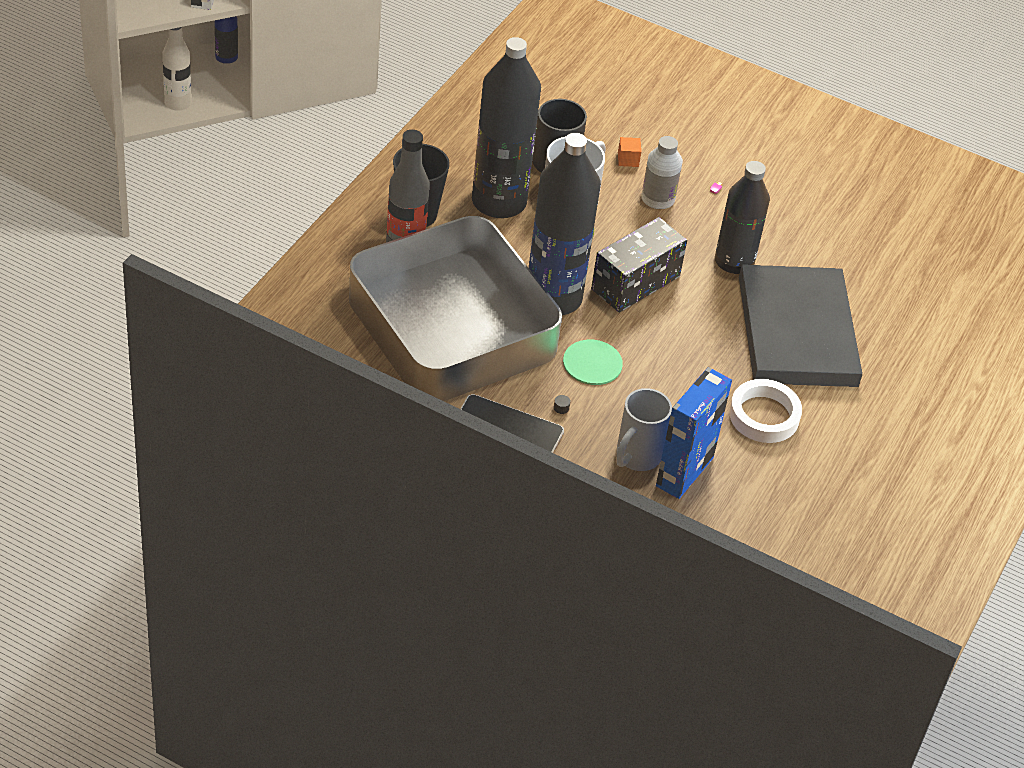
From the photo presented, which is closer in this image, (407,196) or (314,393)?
(314,393)

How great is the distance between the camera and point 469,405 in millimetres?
3060

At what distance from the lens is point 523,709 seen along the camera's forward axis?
9.899ft

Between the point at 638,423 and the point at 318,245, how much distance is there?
628 mm

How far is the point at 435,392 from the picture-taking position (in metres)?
3.053

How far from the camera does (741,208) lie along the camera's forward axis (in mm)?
3204

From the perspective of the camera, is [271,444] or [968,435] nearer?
[271,444]

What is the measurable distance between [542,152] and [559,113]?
74 mm

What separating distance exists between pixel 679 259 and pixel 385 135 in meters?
1.689

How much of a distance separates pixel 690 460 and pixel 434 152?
68.1cm

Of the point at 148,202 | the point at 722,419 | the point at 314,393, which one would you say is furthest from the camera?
the point at 148,202

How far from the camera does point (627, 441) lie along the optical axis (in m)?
2.942

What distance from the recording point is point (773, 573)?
8.381 ft

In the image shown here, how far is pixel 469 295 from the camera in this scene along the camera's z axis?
3.216 metres

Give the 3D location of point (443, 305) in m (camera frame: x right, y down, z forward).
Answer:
(-0.103, -0.118, 3.197)

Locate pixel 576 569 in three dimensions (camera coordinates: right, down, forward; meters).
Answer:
(0.083, 0.238, 2.744)

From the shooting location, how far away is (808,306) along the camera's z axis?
10.579ft
